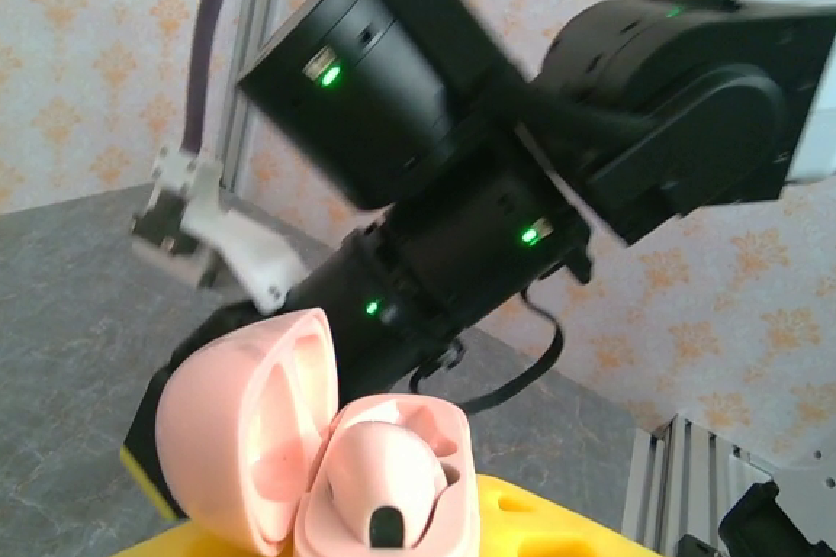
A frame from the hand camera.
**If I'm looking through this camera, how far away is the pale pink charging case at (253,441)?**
Roughly 63 mm from the viewpoint.

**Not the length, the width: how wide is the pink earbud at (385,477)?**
Around 13 mm across.

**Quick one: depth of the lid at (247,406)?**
The lid at (247,406) sits about 59 mm away.

